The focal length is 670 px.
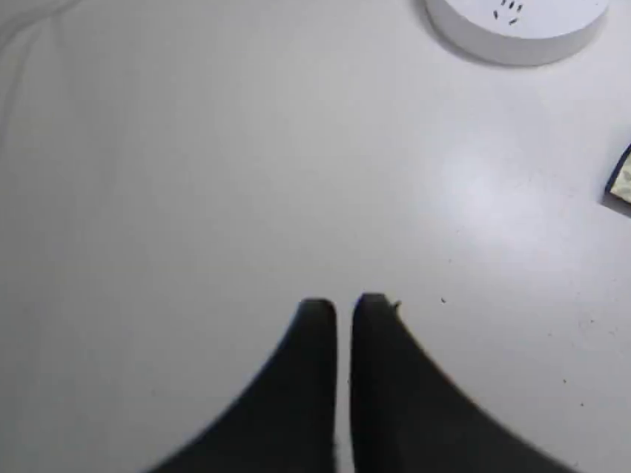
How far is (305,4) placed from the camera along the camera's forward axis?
1.756ft

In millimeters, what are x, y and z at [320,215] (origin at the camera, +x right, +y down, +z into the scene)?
(4, -15, 462)

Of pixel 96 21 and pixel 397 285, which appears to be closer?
pixel 397 285

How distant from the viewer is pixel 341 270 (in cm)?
44.7

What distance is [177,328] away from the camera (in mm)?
434

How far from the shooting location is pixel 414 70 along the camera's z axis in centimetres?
50.8

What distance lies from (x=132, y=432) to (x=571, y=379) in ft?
0.874

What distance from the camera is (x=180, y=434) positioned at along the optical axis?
410 millimetres

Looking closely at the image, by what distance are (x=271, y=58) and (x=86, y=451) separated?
30.3 centimetres

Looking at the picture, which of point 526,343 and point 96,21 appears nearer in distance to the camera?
point 526,343

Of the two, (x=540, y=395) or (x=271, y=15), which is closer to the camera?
(x=540, y=395)

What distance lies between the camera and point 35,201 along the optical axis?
47.2 cm

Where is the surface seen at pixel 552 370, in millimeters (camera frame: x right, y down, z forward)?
(146, 82, 418)

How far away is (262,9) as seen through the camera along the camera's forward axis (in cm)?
53.5

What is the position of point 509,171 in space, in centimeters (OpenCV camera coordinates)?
(13.8, -4.6, 47.2)

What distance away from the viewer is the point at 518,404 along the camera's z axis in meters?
0.411

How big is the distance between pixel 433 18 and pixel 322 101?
117 mm

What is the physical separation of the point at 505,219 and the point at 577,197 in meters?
0.055

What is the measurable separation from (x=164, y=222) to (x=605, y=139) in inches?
12.63

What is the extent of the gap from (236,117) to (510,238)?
0.709ft

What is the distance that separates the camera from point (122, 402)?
41.8 cm
